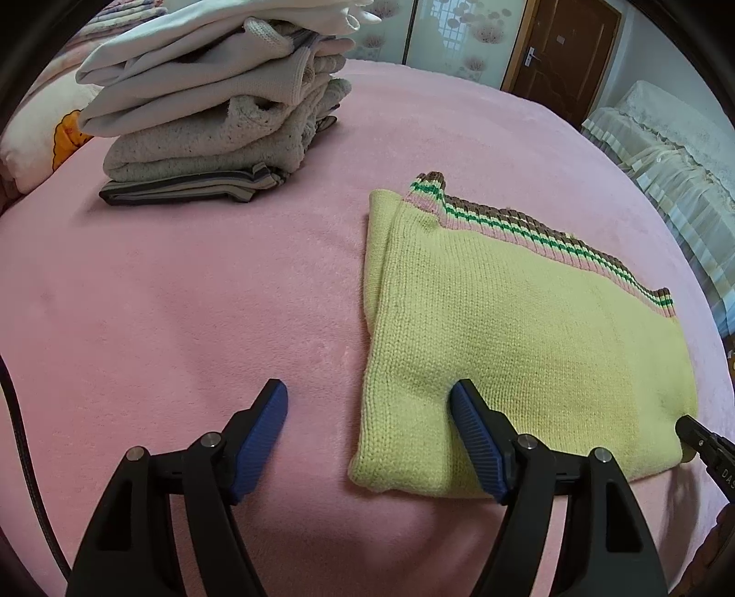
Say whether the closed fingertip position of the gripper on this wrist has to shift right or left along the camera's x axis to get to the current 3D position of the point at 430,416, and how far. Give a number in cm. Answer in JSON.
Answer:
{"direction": "right", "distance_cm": 2.5}

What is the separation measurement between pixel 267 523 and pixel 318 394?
0.064 metres

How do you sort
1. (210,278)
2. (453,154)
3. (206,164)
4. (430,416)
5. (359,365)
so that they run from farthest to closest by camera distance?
(453,154) → (206,164) → (210,278) → (359,365) → (430,416)

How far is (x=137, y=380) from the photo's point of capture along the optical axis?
4.30 inches

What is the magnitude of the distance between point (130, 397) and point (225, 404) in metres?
0.058

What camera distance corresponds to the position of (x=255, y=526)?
8.5cm

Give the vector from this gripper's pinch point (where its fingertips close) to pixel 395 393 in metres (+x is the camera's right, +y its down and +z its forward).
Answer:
(0.011, -0.005, -0.029)

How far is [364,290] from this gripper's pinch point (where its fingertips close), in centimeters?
4.9

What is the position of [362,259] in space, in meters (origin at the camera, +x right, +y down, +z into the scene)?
(-0.002, -0.032, 0.168)

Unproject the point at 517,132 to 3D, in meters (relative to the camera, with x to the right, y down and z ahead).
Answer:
(0.306, -0.366, 0.426)

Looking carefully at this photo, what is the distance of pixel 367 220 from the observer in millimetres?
190

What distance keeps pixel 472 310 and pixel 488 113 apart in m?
0.631

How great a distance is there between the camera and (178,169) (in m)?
0.187

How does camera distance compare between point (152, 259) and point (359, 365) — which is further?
point (152, 259)

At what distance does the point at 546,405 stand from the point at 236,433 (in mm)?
126

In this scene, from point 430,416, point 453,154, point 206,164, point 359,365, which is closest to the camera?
point 430,416

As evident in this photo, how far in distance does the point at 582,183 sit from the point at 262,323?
0.510m

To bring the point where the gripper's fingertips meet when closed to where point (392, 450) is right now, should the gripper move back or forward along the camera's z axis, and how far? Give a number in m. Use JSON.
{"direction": "back", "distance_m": 0.042}

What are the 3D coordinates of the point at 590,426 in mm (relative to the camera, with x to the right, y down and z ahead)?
(110, 56, 97)

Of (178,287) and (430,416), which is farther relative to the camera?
(178,287)

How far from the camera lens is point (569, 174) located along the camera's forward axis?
1.117 ft

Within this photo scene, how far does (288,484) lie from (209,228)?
0.175 m

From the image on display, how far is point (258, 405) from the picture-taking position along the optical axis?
92 millimetres

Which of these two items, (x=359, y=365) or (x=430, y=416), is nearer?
(x=430, y=416)

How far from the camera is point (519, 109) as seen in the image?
68.4cm

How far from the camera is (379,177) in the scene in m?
0.229

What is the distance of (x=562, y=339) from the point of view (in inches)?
4.69
